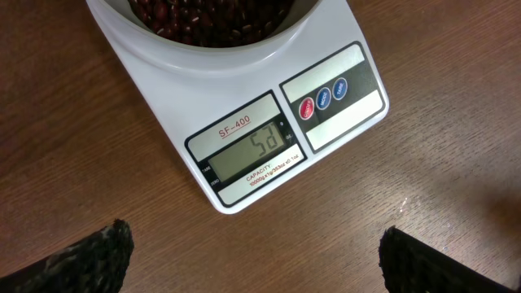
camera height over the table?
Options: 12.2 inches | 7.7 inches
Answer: 7.7 inches
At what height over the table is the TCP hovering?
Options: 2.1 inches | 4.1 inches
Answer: 4.1 inches
